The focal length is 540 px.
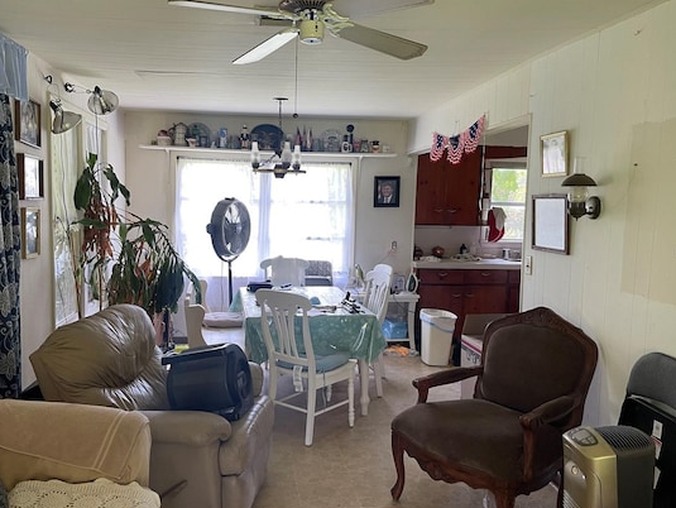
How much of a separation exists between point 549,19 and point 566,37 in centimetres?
33

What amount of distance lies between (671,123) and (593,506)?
1.48 metres

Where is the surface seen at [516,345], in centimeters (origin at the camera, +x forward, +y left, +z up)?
(276, -90, -46)

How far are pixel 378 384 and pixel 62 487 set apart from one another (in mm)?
2648

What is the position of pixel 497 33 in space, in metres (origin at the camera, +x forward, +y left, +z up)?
(2.62, -0.76, 1.06)

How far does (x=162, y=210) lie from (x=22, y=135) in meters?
2.54

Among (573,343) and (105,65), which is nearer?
(573,343)

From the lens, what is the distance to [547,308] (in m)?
2.78

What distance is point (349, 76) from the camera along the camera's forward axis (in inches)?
140

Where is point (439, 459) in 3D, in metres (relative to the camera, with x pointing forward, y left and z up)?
(2.39, -0.44, -0.90)

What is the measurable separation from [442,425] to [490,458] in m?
0.27

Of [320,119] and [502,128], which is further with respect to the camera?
[320,119]

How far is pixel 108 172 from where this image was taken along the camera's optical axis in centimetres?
391

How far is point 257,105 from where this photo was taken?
16.0 ft

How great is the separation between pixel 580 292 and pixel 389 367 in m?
2.40

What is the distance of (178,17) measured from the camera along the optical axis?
7.84 ft

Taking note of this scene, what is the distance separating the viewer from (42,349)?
2.17 meters

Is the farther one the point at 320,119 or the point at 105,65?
the point at 320,119

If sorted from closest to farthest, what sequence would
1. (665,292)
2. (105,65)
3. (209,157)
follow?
(665,292)
(105,65)
(209,157)

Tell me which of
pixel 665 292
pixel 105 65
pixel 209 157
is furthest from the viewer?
pixel 209 157

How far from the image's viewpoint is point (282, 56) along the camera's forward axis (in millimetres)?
3074

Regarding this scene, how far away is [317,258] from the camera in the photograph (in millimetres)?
5789

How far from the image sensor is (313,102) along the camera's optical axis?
4.68m
